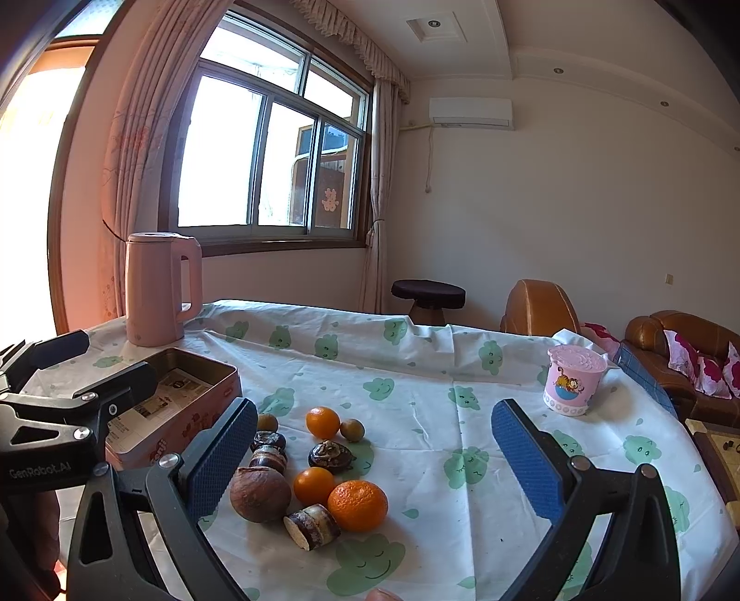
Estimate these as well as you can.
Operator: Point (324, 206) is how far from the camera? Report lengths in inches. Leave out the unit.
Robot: 82.2
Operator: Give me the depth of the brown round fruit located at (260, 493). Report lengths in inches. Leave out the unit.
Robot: 6.4
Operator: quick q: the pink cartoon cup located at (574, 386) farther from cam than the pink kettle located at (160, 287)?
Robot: No.
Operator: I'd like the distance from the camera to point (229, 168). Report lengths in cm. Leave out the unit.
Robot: 125.6
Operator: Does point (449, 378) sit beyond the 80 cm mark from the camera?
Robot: No.
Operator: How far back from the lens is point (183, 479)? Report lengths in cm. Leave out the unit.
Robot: 5.7
